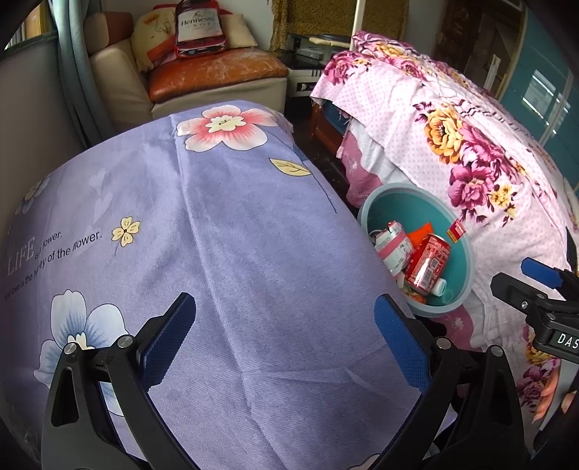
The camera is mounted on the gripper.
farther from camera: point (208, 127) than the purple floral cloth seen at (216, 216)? Yes.
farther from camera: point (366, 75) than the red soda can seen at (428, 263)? Yes.
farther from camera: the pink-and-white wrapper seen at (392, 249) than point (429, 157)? No.
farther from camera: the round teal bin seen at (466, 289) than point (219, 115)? No.
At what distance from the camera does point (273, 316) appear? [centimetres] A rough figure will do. 17
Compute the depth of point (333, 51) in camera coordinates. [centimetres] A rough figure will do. 107
